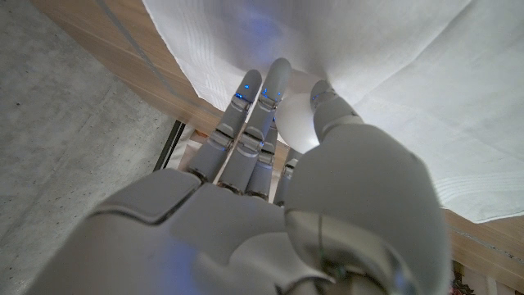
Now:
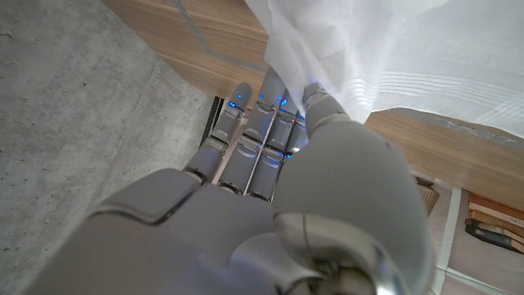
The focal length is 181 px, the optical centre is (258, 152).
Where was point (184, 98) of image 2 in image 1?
[142, 118]
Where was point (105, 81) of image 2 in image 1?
[46, 101]
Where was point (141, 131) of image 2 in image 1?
[85, 153]
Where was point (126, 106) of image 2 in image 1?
[70, 127]
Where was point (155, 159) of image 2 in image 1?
[100, 181]
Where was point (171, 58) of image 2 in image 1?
[131, 83]
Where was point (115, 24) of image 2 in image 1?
[68, 45]
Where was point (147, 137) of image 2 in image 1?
[93, 158]
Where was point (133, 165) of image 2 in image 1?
[71, 189]
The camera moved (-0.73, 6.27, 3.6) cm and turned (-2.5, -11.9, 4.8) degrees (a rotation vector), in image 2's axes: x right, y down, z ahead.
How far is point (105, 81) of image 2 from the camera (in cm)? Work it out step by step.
Match in image 1: (46, 101)
Lens distortion: small, but non-square pixels can throw off triangulation
Depth by eye ≈ 38.0 cm
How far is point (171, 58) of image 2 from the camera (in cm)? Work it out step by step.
Match in image 1: (131, 83)
Lens distortion: small, but non-square pixels can throw off triangulation
Depth by eye ≈ 44.4 cm
